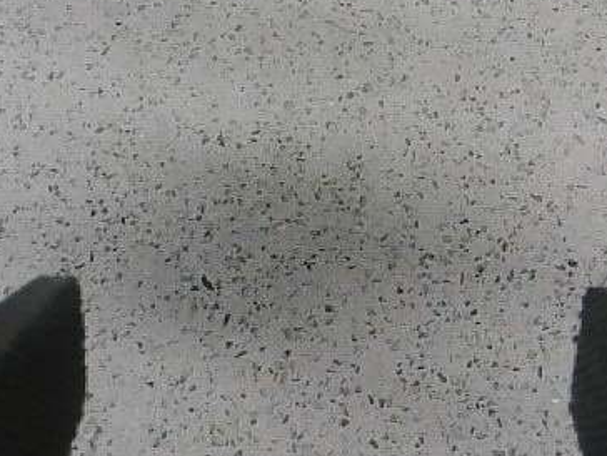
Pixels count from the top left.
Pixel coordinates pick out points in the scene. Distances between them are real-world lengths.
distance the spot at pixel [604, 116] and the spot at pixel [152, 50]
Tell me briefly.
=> 163 mm
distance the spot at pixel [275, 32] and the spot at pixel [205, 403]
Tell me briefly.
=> 131 mm
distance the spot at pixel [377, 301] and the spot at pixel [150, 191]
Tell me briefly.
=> 84 mm
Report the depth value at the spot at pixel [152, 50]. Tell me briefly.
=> Roughly 295 mm from the viewpoint.
